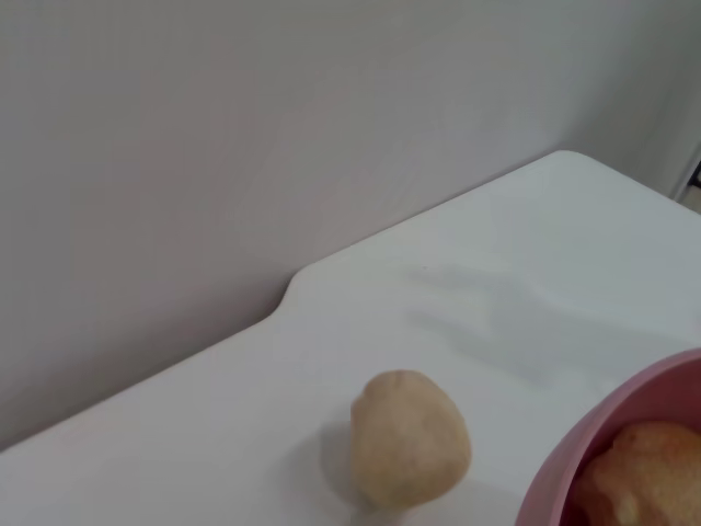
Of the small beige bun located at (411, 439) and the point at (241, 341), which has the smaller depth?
The small beige bun located at (411, 439) is closest.
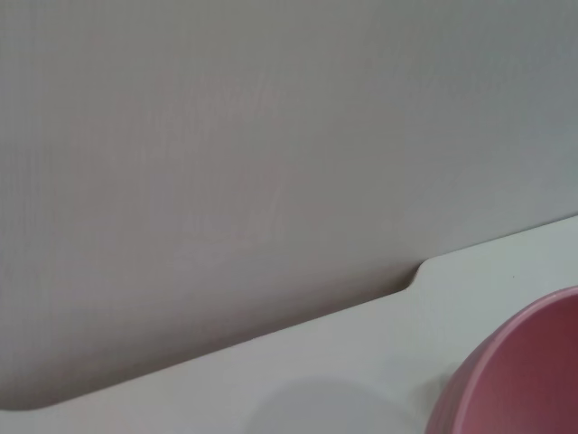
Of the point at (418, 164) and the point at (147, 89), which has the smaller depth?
The point at (147, 89) is closest.
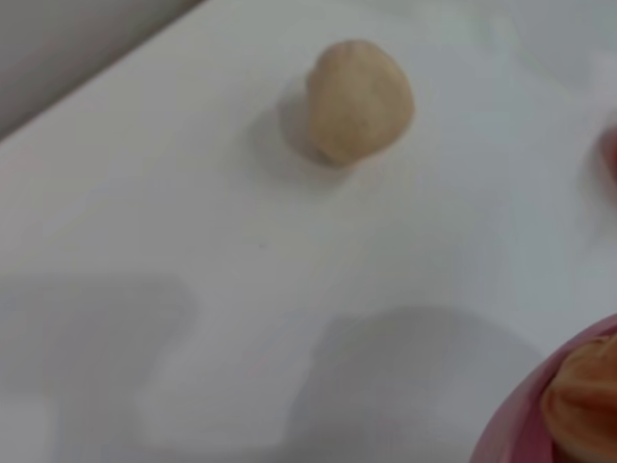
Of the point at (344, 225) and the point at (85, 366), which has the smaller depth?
The point at (85, 366) is closest.
